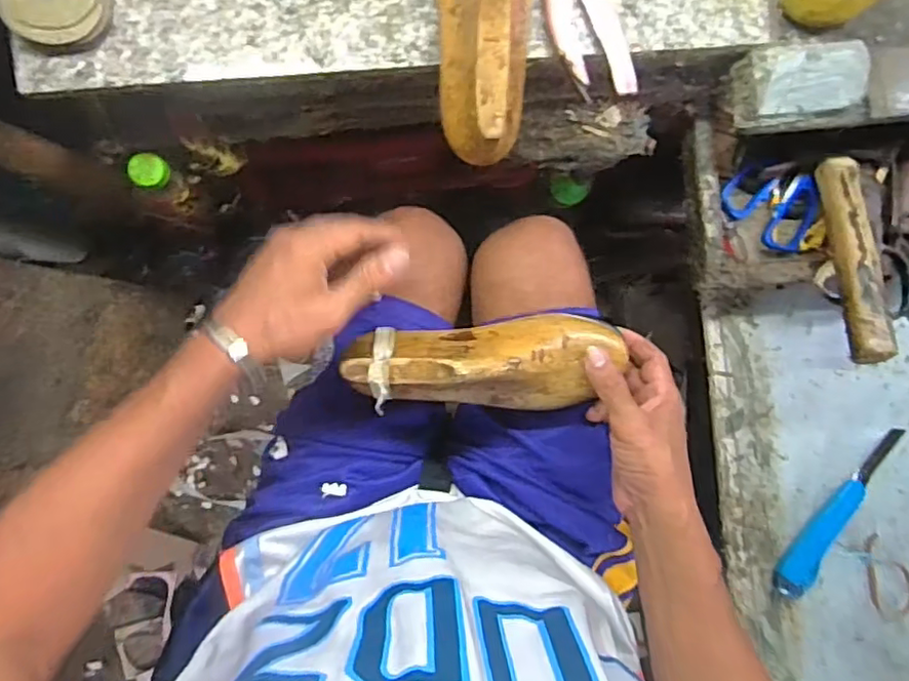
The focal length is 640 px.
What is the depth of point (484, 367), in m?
0.483
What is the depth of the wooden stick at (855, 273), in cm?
58.4
